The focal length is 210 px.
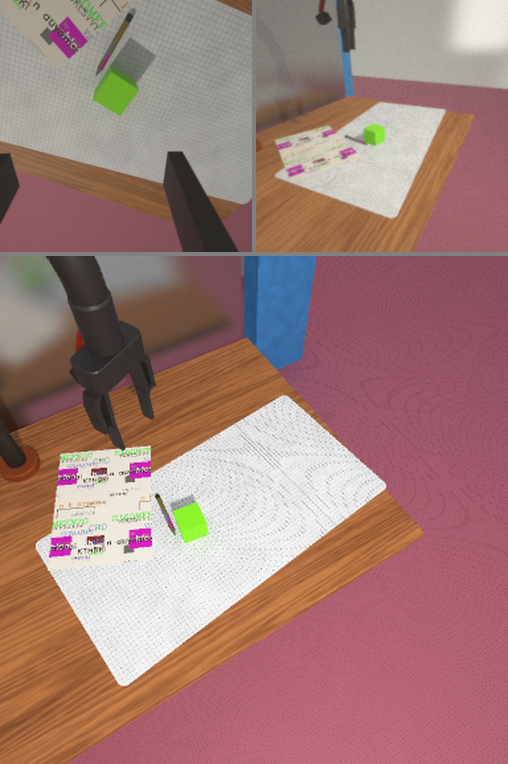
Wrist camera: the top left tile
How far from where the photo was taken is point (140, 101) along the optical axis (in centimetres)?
40.9

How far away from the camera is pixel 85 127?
425 millimetres

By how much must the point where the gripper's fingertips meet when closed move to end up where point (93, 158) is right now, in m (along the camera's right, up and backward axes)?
(-0.055, -0.053, -0.371)

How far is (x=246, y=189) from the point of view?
53.7 cm

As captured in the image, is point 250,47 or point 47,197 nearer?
point 250,47

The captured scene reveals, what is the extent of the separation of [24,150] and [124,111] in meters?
0.228

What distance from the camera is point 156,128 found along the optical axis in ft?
1.438

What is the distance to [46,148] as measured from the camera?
440mm

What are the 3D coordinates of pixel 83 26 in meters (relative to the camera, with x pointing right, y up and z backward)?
(-0.068, 0.159, -0.340)

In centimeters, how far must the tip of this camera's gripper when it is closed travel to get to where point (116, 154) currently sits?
37.2

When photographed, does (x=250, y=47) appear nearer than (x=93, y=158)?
Yes

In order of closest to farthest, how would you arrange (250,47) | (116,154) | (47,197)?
(250,47) < (116,154) < (47,197)

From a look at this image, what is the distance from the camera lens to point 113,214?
1708mm

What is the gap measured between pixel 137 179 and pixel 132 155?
72 millimetres

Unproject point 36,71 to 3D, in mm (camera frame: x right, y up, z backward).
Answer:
(-159, 97, -365)

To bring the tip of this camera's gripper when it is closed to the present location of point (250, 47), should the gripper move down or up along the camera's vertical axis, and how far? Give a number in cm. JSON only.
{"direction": "up", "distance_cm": 15.2}

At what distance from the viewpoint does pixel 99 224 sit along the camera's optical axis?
175.0 cm

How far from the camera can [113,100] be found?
346 mm

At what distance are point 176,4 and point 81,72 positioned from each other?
18.6cm

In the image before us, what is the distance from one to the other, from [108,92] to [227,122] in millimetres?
260

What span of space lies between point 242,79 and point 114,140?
0.871ft

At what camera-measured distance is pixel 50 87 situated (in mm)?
380

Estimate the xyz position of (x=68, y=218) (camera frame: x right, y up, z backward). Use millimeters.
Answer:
(-461, -745, -1695)

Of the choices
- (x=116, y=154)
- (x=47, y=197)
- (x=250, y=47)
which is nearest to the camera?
(x=250, y=47)

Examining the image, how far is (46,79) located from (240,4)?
339 millimetres
